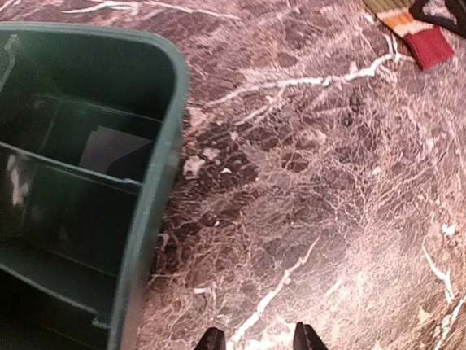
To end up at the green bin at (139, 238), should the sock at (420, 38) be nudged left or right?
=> Left
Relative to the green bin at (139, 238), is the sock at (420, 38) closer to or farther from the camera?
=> Farther
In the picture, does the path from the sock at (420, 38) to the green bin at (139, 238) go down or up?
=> Down
